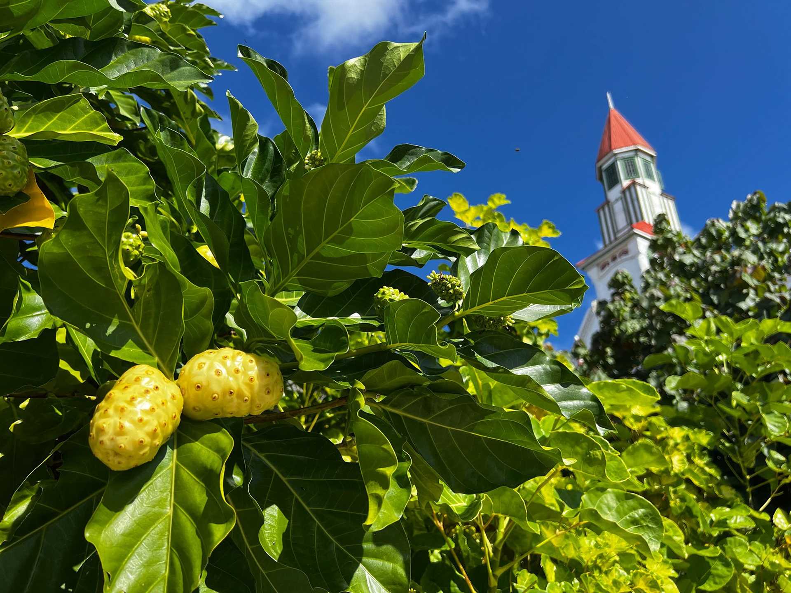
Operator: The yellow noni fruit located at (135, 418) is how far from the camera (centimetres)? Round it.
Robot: 55 centimetres
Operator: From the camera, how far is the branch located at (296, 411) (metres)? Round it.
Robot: 0.72 metres
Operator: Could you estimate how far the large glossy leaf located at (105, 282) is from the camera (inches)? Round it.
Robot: 23 inches
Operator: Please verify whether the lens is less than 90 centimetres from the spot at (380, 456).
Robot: yes
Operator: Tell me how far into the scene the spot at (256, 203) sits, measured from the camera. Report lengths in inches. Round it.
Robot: 28 inches
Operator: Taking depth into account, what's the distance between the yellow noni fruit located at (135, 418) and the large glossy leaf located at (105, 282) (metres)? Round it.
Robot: 0.12 metres
